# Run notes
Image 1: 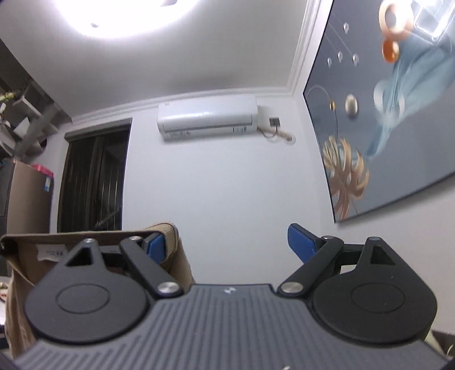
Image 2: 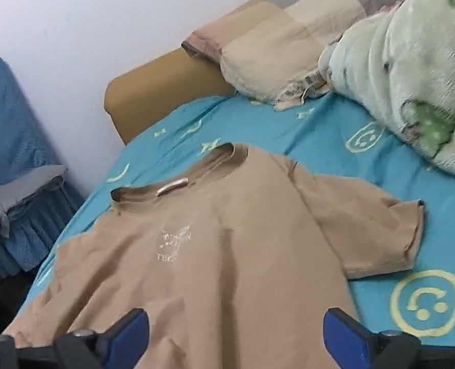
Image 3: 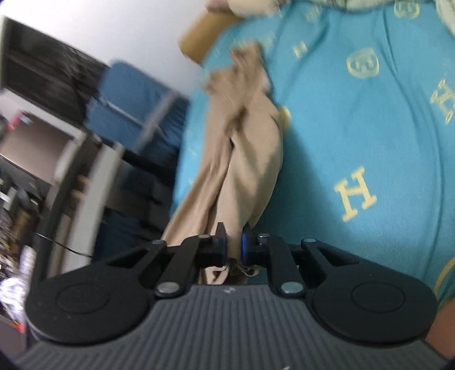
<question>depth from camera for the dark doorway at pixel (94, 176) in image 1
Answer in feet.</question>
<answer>It's about 5.8 feet away.</answer>
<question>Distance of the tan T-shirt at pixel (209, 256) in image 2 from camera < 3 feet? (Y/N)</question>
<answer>Y.</answer>
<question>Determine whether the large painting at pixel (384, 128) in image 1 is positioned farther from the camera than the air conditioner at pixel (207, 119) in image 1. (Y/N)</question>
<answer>N.</answer>
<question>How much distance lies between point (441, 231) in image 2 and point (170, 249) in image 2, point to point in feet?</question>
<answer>I get 1.0 feet.</answer>
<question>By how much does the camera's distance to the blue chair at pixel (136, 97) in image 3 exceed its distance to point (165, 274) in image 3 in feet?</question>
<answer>Approximately 4.2 feet.</answer>
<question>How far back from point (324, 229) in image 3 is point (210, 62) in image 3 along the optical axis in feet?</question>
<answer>Roughly 2.2 feet farther from the camera.</answer>
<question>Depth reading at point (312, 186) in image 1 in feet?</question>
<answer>It's 5.2 feet away.</answer>
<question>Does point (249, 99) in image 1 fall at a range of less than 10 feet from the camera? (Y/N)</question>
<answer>Y.</answer>
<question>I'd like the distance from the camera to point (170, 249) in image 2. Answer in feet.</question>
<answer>Roughly 1.5 feet.</answer>
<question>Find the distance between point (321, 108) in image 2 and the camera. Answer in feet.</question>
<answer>It's 2.3 feet away.</answer>
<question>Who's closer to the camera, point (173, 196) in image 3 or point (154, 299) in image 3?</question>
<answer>It's point (154, 299) in image 3.</answer>
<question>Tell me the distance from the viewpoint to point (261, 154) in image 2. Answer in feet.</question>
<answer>1.8 feet or so.</answer>
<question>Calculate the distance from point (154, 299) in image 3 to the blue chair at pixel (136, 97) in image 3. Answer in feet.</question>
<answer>Close to 5.2 feet.</answer>
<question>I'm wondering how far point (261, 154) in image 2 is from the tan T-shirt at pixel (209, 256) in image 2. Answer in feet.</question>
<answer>Roughly 0.7 feet in a straight line.</answer>
